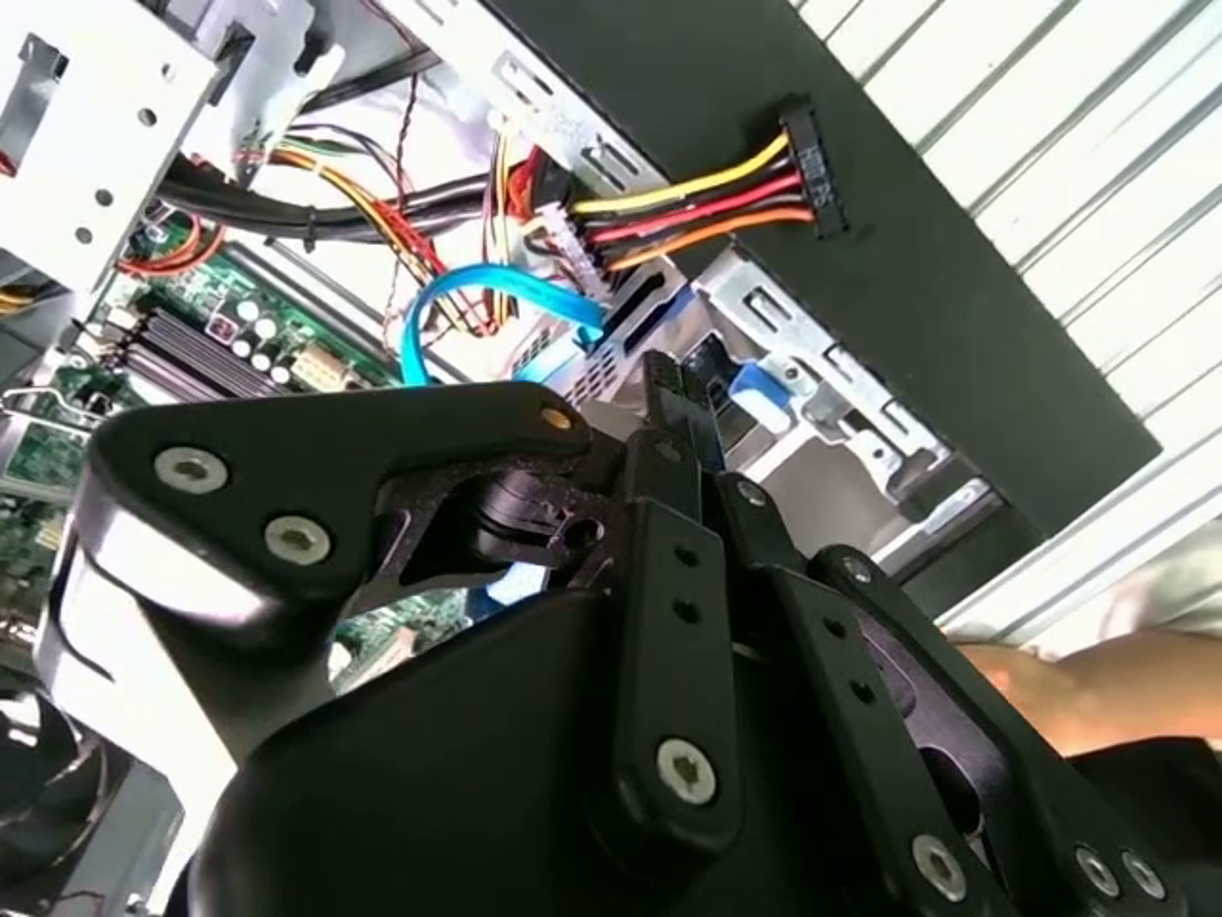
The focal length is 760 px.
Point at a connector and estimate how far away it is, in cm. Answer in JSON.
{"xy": [821, 191], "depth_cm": 13.3}
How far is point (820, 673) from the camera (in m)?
0.085
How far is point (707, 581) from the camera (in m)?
0.091
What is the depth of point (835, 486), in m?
0.265
